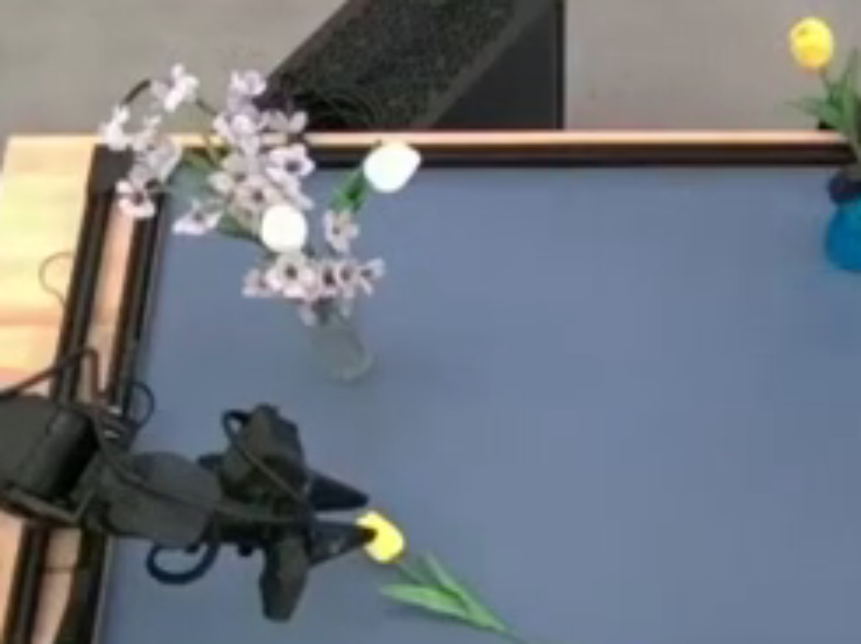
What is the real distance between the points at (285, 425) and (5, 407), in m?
0.19
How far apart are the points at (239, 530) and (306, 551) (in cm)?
6.2
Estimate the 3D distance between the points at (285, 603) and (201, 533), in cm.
8.5
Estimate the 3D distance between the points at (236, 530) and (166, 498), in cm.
10.7
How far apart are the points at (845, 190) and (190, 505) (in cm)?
55.9
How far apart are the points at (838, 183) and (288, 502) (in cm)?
52.1
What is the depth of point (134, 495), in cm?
73.3
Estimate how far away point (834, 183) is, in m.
0.93
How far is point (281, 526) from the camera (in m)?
0.84
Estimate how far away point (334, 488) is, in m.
0.91
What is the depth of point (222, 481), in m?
0.84
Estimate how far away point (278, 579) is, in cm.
79.3
